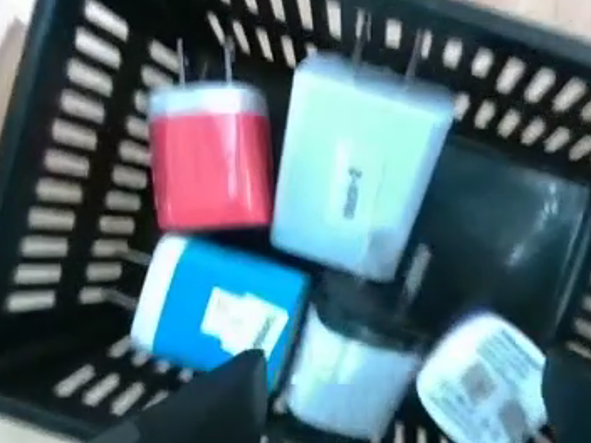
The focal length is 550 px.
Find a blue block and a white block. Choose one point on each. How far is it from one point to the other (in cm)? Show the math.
Blue block: at (215, 311), depth: about 13.1 cm
White block: at (358, 166), depth: about 12.6 cm
Gap in the image plane: about 4.8 cm
Depth gap = 13.1 - 12.6 = 0.5 cm
Distance = sqrt(gap in the image plane^2 + depth gap^2) = sqrt(4.8^2 + 0.5^2) = 4.8 cm
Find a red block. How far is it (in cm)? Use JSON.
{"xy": [215, 163], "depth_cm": 13.1}
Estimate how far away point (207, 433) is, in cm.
7.4
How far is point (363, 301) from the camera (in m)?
0.13
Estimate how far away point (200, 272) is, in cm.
13.1
